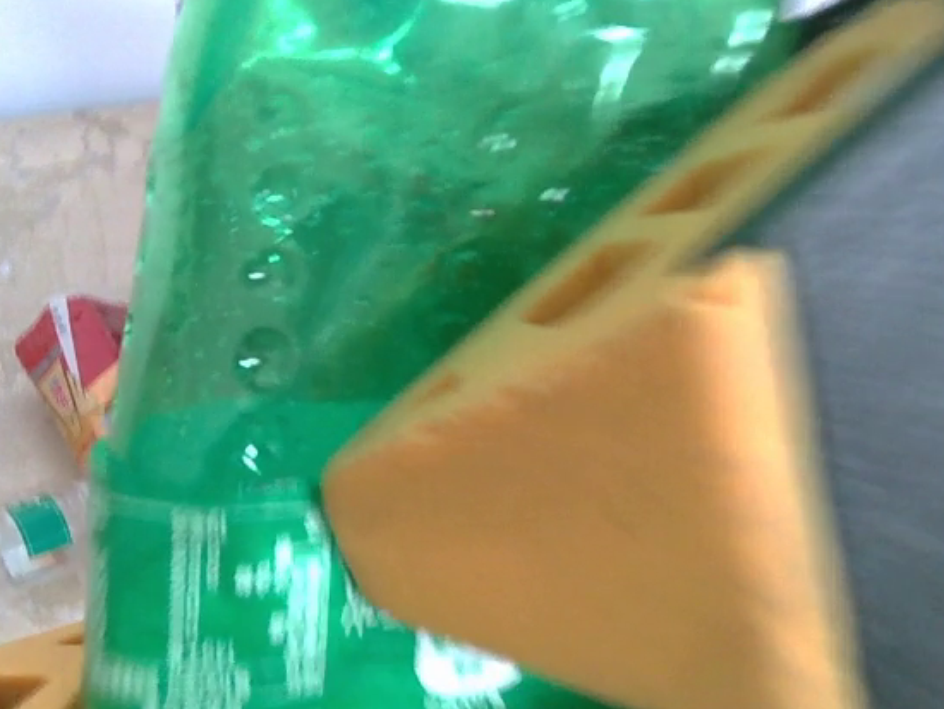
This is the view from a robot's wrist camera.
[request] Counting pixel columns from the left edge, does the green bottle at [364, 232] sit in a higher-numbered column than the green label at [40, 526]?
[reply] Yes.
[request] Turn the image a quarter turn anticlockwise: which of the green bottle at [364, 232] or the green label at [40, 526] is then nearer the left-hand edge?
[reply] The green bottle.
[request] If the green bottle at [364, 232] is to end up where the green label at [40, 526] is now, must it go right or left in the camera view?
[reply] Left.
